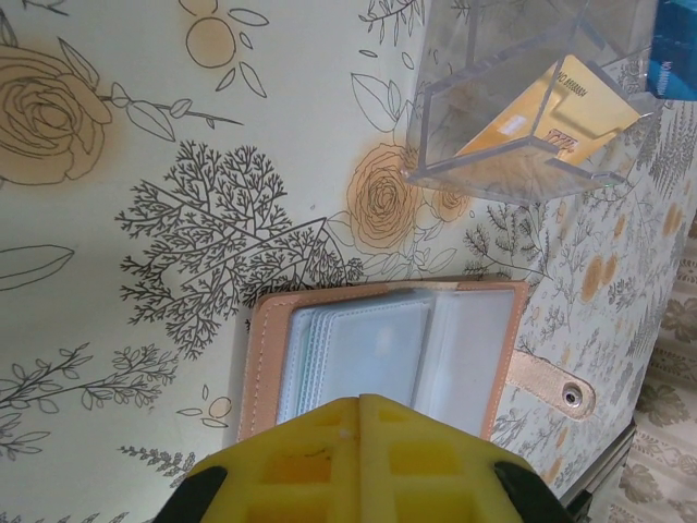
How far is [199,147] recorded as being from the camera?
107mm

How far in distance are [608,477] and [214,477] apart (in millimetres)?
734

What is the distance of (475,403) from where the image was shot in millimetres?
223

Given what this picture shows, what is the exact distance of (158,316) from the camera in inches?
4.35

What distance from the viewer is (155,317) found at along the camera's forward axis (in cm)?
11.0

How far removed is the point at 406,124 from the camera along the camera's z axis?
0.15 meters

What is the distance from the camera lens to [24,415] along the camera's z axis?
95mm

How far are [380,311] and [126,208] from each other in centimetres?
8.6

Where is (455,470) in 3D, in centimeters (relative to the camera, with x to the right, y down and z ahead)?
(1.6, 3.2, 6.5)

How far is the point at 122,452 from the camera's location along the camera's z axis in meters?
0.11

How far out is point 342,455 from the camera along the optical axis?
67 millimetres

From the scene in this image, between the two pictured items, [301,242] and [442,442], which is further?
[301,242]

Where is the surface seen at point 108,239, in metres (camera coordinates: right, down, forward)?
(-0.057, -0.005, 0.098)

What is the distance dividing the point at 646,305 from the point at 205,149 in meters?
0.56

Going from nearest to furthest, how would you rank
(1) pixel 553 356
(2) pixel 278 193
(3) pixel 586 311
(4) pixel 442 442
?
(4) pixel 442 442 → (2) pixel 278 193 → (1) pixel 553 356 → (3) pixel 586 311

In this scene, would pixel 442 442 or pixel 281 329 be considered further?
pixel 281 329

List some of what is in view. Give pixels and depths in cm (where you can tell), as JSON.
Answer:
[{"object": "blue card", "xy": [675, 44]}, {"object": "box", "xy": [490, 174], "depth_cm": 16.9}, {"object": "holder", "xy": [381, 349], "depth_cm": 15.5}, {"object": "orange-tan card", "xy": [555, 114], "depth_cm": 15.6}]

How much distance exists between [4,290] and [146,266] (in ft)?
0.09
